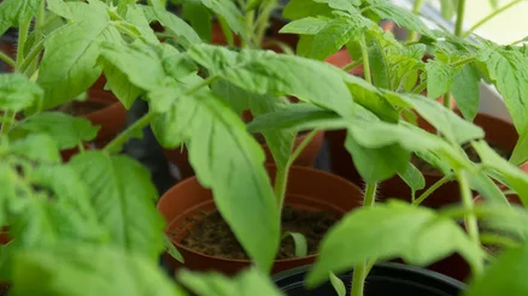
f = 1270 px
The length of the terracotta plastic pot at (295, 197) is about 0.11 m.
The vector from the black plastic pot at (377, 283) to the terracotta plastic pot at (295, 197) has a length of 0.15 m.
